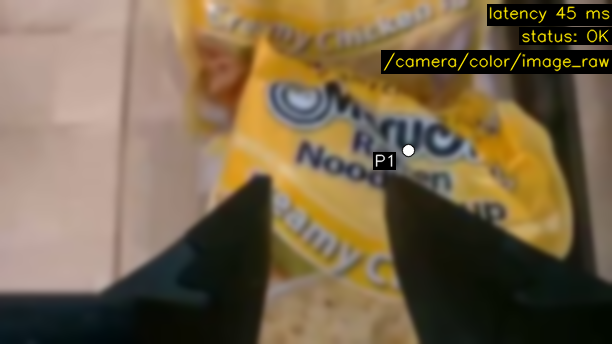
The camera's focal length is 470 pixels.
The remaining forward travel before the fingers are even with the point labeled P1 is 0.046 m.
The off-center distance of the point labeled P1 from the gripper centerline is 0.029 m to the right.
